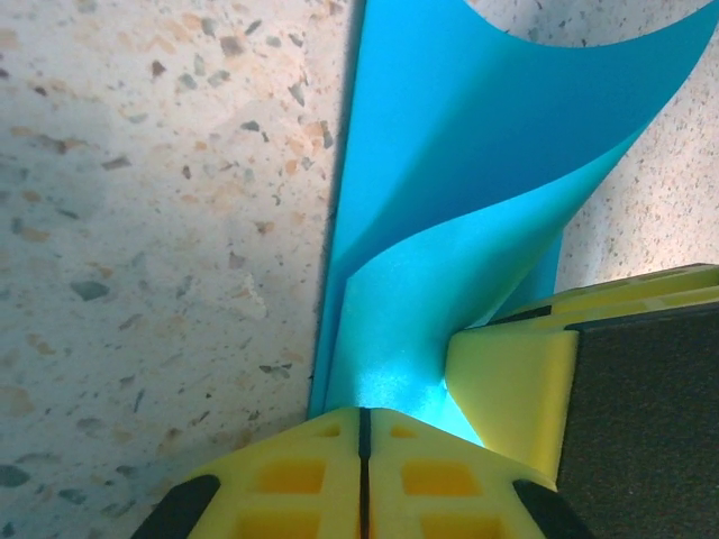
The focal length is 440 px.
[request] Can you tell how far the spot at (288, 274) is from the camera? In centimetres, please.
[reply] The spot at (288, 274) sits about 7.9 centimetres away.
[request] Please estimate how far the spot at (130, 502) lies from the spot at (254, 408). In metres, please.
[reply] My estimate is 0.024 metres.
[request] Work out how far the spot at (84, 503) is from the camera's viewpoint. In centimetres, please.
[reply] The spot at (84, 503) sits about 6.4 centimetres away.
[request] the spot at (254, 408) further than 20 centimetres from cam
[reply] Nope.
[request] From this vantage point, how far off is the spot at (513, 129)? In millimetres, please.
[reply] It's 104 millimetres away.
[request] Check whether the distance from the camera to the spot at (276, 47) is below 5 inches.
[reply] Yep.
